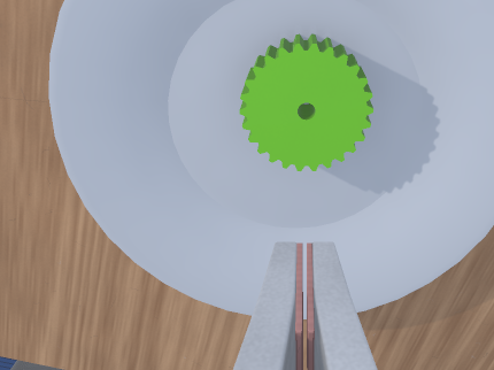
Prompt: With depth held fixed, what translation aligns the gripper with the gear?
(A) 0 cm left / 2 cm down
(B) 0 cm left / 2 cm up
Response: (B)

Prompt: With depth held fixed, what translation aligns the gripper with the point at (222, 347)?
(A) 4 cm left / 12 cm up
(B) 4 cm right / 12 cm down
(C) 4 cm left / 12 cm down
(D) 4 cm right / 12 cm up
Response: (C)

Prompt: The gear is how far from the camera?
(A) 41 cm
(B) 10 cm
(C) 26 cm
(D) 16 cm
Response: (D)

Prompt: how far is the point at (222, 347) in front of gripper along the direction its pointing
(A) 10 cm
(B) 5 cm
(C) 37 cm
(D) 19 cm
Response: (A)

